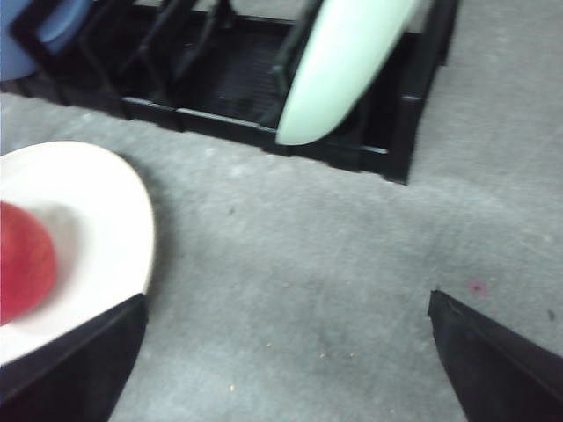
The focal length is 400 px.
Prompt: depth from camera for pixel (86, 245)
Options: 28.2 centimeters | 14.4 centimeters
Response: 28.2 centimeters

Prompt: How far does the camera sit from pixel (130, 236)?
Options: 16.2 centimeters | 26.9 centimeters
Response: 26.9 centimeters

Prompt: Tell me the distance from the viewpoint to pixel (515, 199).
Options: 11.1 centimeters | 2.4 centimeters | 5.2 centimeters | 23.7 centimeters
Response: 23.7 centimeters

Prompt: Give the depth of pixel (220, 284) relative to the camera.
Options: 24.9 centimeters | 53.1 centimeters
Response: 24.9 centimeters

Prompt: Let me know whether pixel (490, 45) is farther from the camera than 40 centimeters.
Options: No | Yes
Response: No

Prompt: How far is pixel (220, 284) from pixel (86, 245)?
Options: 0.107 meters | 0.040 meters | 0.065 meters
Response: 0.107 meters

